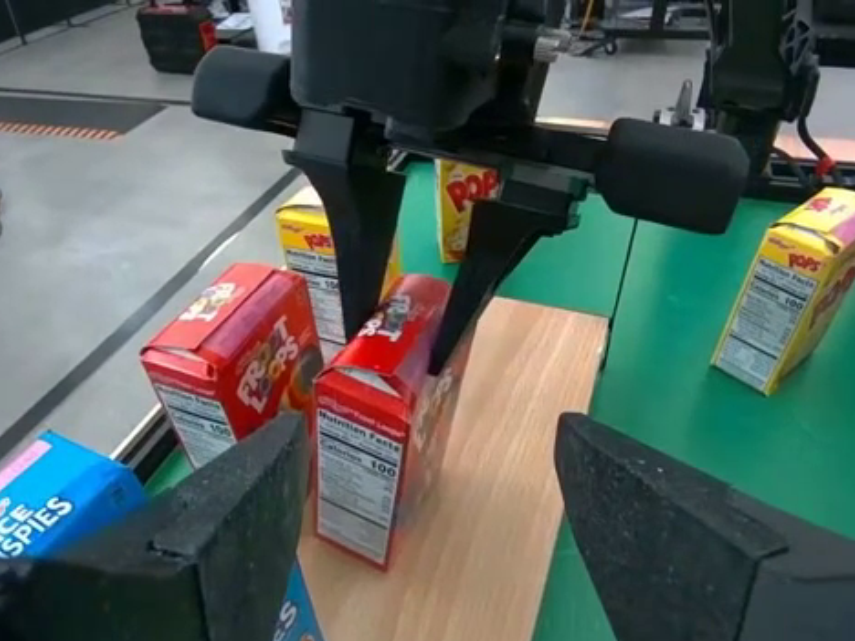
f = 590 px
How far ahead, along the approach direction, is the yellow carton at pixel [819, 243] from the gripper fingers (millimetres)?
243 millimetres.
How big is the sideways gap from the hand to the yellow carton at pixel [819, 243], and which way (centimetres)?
That's 24.5 centimetres to the right.
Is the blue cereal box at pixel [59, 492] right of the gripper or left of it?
Should be left.
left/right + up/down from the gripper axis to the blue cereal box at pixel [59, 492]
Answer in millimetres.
Go 114 millimetres to the left and 58 millimetres down.
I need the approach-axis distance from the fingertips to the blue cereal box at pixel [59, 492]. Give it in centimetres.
6.5 centimetres.
